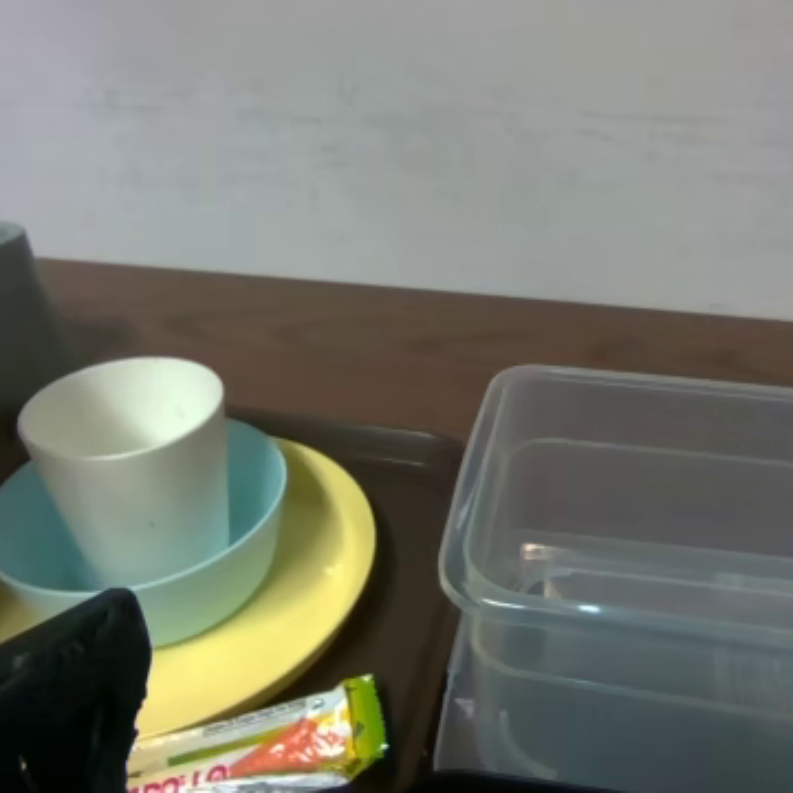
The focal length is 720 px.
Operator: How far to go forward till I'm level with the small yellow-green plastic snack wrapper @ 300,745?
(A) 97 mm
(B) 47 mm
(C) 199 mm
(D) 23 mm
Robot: (A) 97 mm
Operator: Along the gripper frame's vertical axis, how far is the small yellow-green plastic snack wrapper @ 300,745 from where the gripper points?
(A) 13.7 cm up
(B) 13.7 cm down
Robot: (B) 13.7 cm down
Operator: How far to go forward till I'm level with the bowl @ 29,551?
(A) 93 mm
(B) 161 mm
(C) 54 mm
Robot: (B) 161 mm
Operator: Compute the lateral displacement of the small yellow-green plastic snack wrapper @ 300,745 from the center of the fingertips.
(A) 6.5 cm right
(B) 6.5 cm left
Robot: (B) 6.5 cm left
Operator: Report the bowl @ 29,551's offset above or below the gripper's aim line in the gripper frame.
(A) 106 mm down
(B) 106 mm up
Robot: (A) 106 mm down
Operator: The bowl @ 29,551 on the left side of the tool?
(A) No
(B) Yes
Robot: (B) Yes
